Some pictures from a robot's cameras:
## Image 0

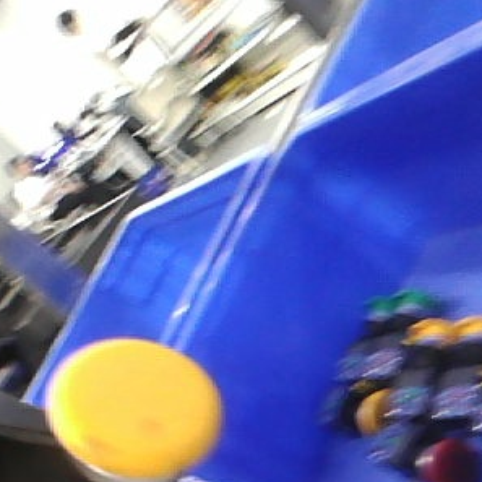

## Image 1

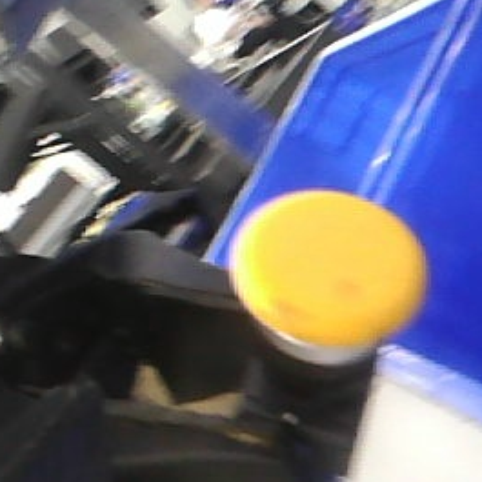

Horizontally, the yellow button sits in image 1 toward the right.
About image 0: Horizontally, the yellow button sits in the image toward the left.
